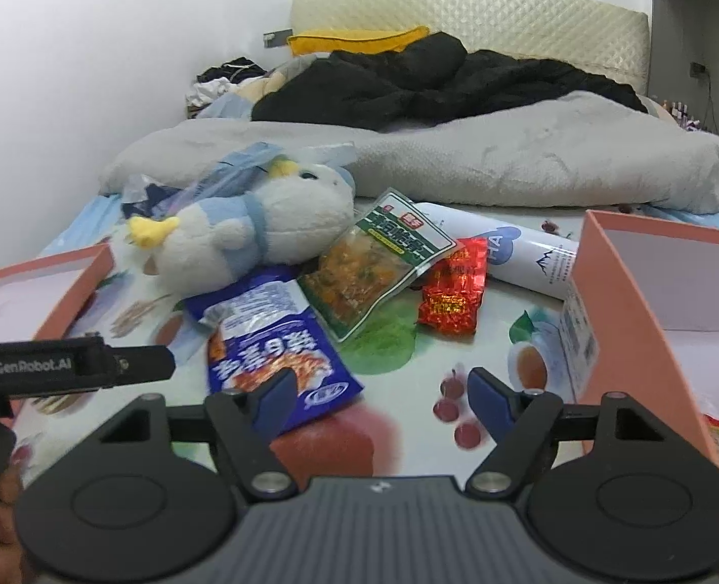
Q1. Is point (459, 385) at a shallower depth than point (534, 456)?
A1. No

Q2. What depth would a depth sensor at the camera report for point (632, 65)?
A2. 48.6 inches, roughly.

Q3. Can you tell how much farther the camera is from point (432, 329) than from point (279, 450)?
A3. My estimate is 3.3 inches.

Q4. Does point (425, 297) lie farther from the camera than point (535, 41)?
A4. No

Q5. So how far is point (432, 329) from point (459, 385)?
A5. Looks like 2.5 inches.

